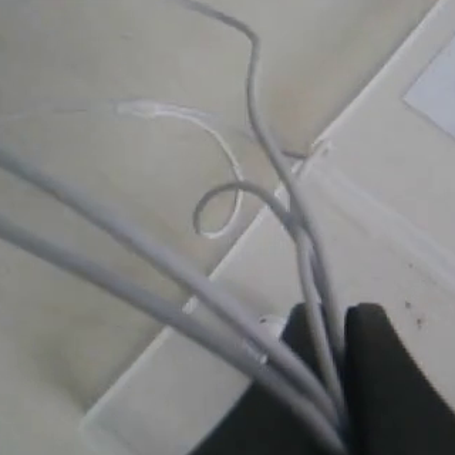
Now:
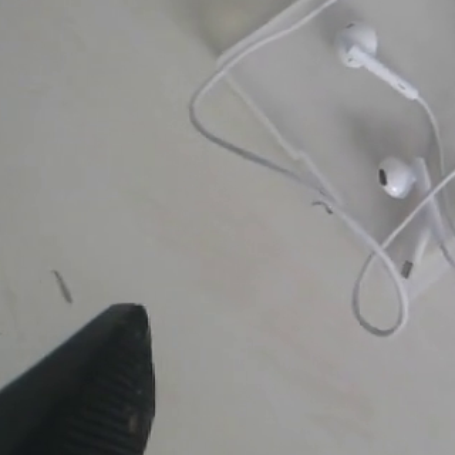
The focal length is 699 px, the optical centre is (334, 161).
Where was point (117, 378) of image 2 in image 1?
on the gripper
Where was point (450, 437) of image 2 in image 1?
out of view
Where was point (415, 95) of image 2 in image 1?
hidden
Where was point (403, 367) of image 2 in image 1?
out of view
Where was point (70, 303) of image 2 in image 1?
out of view
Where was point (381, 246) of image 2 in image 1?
out of view
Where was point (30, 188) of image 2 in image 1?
out of view
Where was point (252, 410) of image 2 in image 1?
out of view
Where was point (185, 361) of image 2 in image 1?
out of view
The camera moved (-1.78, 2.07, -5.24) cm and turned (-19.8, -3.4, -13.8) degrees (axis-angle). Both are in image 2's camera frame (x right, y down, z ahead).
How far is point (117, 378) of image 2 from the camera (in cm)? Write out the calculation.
In image 1: it moves with the camera, so can't triangulate
Depth: about 10.1 cm
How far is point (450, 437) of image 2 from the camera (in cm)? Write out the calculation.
In image 1: out of view, so can't triangulate
Depth: about 27.5 cm
